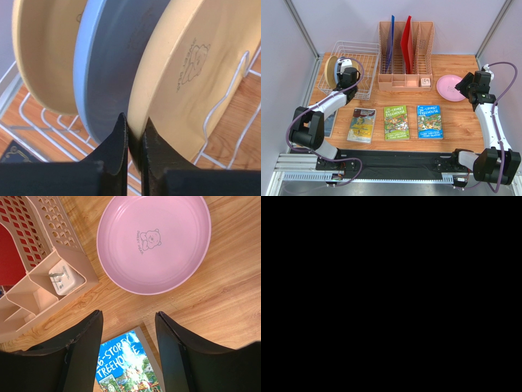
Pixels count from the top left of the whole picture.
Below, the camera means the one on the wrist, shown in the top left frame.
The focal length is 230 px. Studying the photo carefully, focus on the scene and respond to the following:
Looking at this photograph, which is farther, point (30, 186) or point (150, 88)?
point (150, 88)

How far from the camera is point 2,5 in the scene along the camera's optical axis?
14.24 inches

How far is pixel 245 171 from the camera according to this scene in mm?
33

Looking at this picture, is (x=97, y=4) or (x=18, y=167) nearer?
(x=18, y=167)

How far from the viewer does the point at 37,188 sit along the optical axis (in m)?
0.03

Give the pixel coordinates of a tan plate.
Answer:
(49,36)

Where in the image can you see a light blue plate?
(118,46)

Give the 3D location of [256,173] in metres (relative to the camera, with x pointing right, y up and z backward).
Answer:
(0.018, -0.011, -0.033)

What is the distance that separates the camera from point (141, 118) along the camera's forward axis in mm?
108

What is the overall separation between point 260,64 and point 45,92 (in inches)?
9.82

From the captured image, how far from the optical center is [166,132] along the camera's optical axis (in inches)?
7.26

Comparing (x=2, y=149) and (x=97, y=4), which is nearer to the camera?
(x=97, y=4)

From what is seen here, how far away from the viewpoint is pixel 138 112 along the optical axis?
10.8 cm

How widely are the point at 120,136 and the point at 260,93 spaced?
0.23 meters

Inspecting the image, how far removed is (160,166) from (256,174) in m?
0.04

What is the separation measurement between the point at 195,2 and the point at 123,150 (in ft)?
0.22

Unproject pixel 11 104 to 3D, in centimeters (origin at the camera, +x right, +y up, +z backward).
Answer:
(-18.0, -1.0, -35.4)

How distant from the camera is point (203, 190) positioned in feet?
0.10

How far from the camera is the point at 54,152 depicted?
0.31 metres
